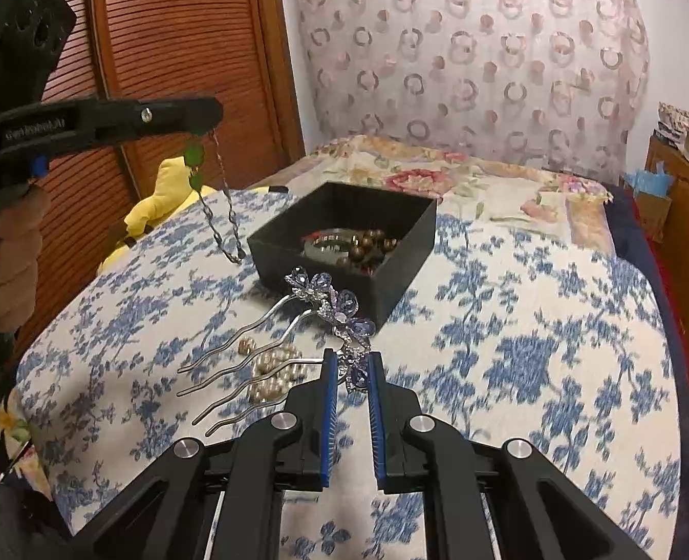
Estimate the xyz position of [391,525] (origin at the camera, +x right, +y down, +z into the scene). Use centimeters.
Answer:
(2.5, 13.5, 13.3)

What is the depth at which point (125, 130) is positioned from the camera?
0.331 ft

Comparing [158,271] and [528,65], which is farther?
[528,65]

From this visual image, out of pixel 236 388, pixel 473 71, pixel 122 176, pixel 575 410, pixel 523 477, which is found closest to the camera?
pixel 523 477

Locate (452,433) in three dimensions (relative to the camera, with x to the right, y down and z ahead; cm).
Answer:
(2.8, 4.0, 7.2)

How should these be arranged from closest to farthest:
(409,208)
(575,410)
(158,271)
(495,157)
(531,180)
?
(575,410), (409,208), (158,271), (531,180), (495,157)

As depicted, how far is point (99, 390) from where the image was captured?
21.8 cm

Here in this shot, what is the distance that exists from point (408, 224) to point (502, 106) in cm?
183.4

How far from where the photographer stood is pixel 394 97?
1827mm

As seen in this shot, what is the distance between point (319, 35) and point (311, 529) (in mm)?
2429

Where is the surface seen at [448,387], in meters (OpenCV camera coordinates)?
(0.070, 0.072, 0.197)

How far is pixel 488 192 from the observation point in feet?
3.28

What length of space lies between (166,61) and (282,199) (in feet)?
2.61

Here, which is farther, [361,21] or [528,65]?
[361,21]

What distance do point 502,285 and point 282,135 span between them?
4.421 feet

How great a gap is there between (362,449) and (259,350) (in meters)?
0.11

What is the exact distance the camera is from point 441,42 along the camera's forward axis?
1453mm

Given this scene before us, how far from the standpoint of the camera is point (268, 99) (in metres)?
1.19

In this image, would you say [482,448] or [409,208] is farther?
[409,208]

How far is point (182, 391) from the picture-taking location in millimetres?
217

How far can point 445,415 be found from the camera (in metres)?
0.18

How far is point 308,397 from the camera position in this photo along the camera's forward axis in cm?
9.2

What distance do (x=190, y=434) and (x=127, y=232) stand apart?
582 mm
